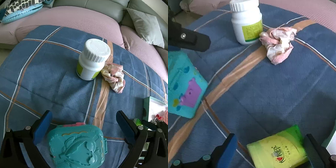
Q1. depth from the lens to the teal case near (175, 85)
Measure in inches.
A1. 4.5

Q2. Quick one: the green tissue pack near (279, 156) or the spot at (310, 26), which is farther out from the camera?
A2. spot at (310, 26)

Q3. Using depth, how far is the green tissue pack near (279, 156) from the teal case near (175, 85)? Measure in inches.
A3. 5.6

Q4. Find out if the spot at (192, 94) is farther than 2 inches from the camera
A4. yes

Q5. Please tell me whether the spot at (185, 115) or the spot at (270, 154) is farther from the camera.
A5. spot at (185, 115)

